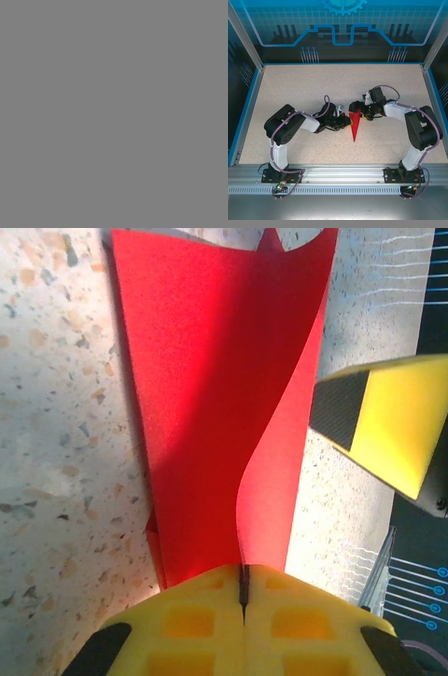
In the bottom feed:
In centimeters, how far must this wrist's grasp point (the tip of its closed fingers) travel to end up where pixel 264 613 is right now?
2.8

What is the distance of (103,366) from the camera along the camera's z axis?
7.1cm

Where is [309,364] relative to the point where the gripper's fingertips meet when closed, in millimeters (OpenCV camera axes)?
(22, -62, 20)

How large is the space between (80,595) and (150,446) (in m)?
0.03

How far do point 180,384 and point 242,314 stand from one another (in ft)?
0.09

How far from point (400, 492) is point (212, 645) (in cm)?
11.1

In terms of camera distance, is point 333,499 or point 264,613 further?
point 333,499

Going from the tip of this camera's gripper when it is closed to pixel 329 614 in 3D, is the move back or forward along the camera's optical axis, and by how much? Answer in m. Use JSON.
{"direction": "back", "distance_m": 0.027}

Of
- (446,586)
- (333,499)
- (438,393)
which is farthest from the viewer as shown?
(446,586)

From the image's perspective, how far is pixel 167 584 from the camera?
0.311 ft

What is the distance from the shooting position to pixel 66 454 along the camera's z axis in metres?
0.07

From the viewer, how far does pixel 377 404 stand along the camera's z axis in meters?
0.12

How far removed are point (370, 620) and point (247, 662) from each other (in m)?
0.02

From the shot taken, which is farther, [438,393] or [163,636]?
[438,393]

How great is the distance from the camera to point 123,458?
7.9 centimetres

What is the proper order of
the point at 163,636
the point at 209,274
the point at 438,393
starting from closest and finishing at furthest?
the point at 163,636 < the point at 209,274 < the point at 438,393

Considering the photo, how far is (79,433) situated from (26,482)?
13mm

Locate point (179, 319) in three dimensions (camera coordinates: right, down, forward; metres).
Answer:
(-0.010, -0.030, 0.081)

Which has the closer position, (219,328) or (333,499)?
(219,328)

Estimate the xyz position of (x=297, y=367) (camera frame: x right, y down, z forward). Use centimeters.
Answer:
(2.2, -2.6, 11.0)

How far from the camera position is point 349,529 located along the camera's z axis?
0.30 metres

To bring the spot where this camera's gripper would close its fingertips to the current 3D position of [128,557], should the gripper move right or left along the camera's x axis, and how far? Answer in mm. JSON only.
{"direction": "left", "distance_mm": 28}

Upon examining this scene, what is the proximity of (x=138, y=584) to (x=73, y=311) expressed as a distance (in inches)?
2.48

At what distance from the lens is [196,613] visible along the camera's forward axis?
69 mm

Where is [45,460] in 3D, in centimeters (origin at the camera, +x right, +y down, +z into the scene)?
(-3.1, 0.1, 6.4)

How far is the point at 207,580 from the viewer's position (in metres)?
0.08

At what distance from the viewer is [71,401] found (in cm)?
6.7
